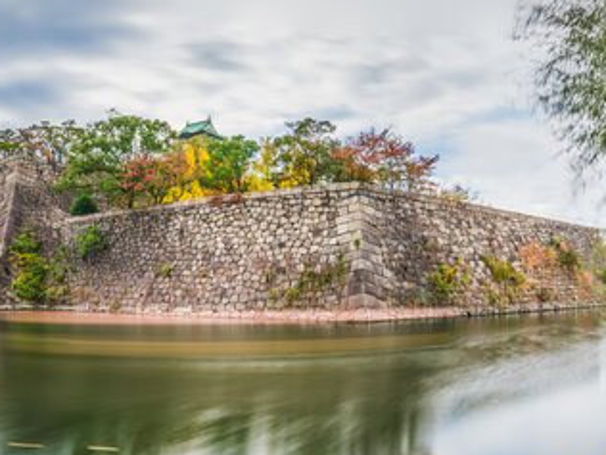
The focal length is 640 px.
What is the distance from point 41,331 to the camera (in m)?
16.8

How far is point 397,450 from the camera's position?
19.7 feet

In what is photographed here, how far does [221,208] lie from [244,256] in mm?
2228

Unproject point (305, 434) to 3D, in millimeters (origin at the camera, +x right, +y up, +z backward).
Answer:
(23, -2124, -6417)

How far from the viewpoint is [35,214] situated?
30426 millimetres

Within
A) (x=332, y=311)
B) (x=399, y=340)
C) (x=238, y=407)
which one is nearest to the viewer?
(x=238, y=407)

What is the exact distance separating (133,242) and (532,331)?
48.6 feet

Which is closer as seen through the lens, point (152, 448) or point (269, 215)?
point (152, 448)

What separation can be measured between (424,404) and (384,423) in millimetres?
1220

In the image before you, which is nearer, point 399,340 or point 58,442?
point 58,442

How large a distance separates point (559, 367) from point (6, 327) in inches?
584

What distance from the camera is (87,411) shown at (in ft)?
23.6

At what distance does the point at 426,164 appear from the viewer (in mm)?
23379

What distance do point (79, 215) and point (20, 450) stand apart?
24.2 metres

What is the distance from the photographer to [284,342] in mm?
13424

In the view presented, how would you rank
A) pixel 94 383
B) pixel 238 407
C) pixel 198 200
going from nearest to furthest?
pixel 238 407 < pixel 94 383 < pixel 198 200

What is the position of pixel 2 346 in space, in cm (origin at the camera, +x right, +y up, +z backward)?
(-657, -260, -1342)

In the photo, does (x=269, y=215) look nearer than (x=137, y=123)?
Yes

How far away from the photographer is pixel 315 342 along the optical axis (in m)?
13.4

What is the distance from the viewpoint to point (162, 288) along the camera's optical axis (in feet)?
73.1

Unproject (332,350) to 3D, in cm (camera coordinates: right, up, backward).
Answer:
(56, -239, -1226)

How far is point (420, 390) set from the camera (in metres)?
8.80

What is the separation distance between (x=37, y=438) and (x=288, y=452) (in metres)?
2.56
